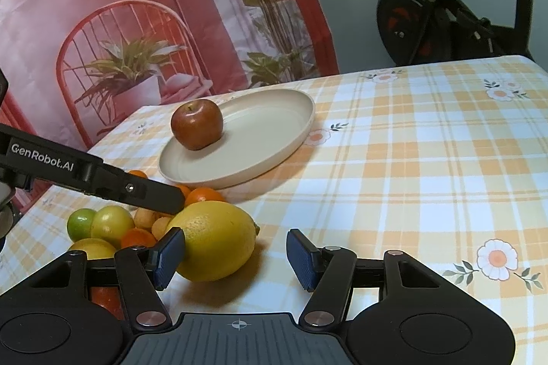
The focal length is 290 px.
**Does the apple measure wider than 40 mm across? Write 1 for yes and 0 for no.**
1

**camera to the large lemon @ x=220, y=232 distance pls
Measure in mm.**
142 mm

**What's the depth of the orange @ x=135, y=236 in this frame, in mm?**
227 mm

